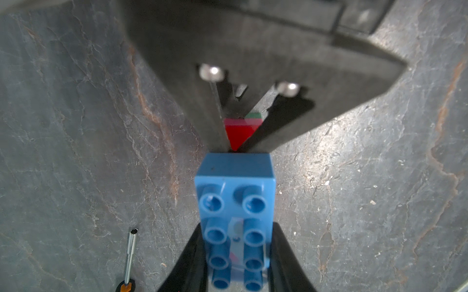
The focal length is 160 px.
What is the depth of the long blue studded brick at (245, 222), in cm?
6.8
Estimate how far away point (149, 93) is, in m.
0.151
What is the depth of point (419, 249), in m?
0.188
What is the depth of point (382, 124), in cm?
14.5
